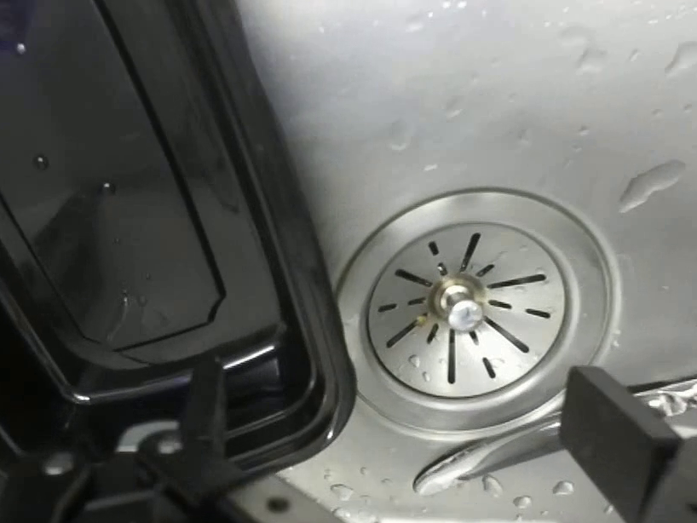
required jaw opening for the drain at (466, 299) ... 79mm
distance from camera to the drain at (466, 299) ... 252mm
